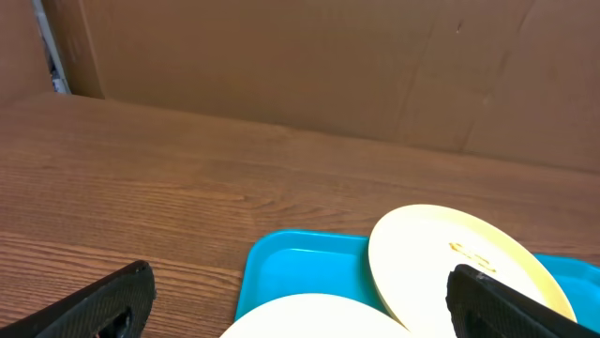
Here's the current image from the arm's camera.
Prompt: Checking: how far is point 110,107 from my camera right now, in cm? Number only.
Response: 57.9

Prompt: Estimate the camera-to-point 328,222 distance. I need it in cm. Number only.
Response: 37.6

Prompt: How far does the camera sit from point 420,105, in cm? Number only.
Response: 57.2

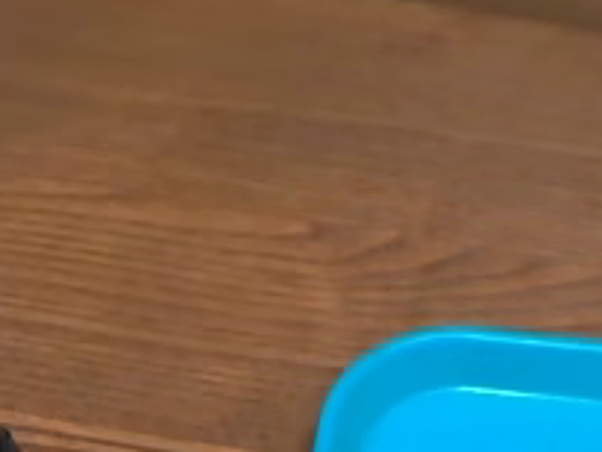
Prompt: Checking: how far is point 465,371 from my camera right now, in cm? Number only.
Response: 32.9

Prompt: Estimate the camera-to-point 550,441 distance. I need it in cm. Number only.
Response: 31.1

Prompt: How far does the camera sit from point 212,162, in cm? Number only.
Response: 44.2

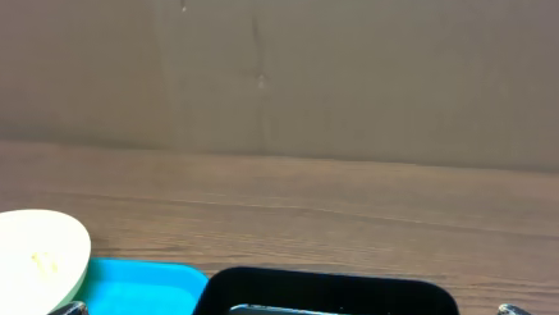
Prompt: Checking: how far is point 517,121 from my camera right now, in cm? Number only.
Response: 55.9

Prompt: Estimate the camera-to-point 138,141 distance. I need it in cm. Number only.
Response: 71.1

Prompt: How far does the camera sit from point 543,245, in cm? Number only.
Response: 41.6

